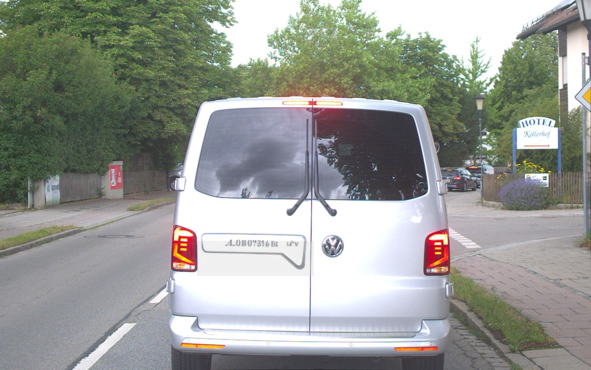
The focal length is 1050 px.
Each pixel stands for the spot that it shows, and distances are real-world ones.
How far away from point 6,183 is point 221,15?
1905 cm

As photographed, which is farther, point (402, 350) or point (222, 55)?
point (222, 55)

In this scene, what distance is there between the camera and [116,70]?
40.5 m

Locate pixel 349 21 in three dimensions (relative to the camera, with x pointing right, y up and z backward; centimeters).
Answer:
(425, 1201, -7972)

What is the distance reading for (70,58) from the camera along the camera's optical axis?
35.0m

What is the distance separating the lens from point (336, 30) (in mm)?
79738

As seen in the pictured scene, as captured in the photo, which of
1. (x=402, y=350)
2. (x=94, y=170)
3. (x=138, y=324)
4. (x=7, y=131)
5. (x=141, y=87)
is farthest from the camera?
(x=141, y=87)

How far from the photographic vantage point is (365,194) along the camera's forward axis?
21.3 ft

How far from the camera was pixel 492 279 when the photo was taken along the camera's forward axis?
1343 centimetres

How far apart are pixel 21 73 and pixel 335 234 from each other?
28.1 metres

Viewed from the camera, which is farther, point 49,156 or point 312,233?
point 49,156

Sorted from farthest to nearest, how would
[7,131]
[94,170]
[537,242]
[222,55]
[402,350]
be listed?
[222,55], [94,170], [7,131], [537,242], [402,350]

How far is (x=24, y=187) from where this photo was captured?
3342 cm

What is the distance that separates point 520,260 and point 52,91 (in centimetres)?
1942

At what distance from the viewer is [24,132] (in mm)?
32873

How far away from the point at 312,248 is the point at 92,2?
3933 cm

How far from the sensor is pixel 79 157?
37.1 metres

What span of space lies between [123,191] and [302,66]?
37.8m

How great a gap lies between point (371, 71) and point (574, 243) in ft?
199

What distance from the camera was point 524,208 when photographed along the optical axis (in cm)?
3234

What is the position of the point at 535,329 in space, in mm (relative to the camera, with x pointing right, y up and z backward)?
(2123, -1288, -9254)

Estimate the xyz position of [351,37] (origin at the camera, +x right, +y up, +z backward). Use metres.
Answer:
(4.27, 10.46, -77.29)

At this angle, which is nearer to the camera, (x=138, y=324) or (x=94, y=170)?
(x=138, y=324)
